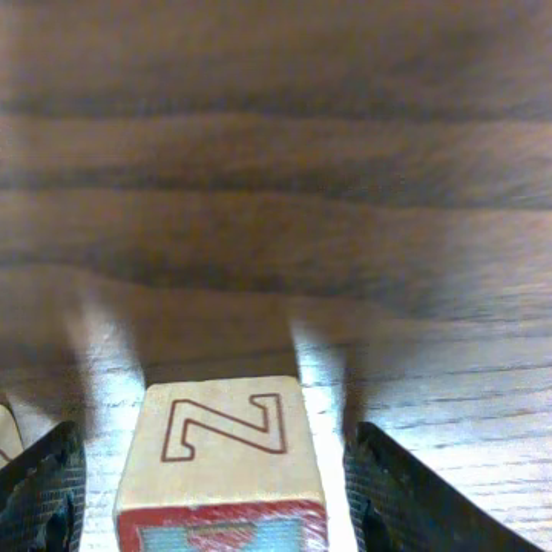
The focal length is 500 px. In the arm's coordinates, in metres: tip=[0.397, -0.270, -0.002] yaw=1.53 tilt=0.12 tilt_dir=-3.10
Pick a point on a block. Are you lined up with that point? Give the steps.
Block: at (220, 483)
Where the gripper would land: (208, 439)
Gap right in the image ≈ 0.002 m
Gap up in the image ≈ 0.013 m, ignoring height (the point only appears below the landing spot because of the viewpoint)
Image right, in the arm's axes = (cos(yaw), sin(yaw)) = (cos(1.53), sin(1.53)) = (0.041, 0.999)
Image up, in the arm's axes = (-sin(yaw), cos(yaw)) = (-0.999, 0.041)
Move = gap right * image right + gap up * image up = 0.002 * (0.041, 0.999) + 0.013 * (-0.999, 0.041) = (-0.013, 0.003) m
Target = tip + move = (0.397, -0.270) + (-0.013, 0.003) = (0.384, -0.267) m
Distance to move = sqrt((-0.013)^2 + 0.003^2) = 0.013 m
Lined up (within 0.02 m)? 0.013 < 0.02, so yes
